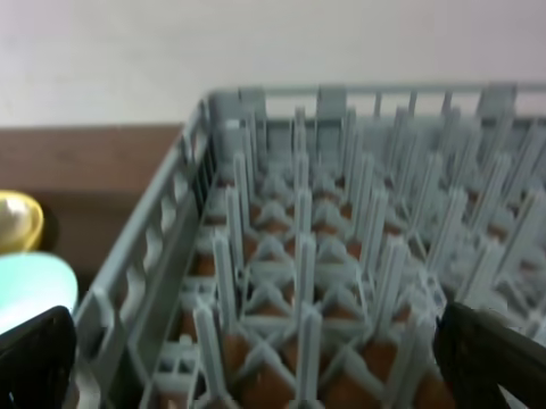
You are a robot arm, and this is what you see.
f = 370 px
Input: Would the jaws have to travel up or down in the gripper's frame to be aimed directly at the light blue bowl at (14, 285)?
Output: Down.
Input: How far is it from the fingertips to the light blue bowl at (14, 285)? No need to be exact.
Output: 0.26 metres.
